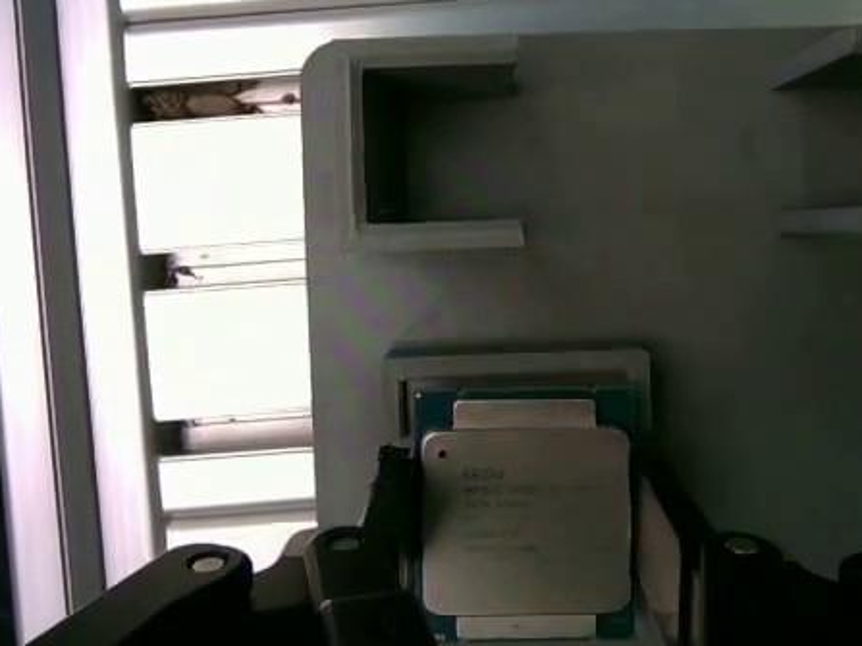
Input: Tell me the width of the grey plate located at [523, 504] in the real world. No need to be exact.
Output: Approx. 4 centimetres.
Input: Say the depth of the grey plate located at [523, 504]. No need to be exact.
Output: Approx. 15 centimetres.
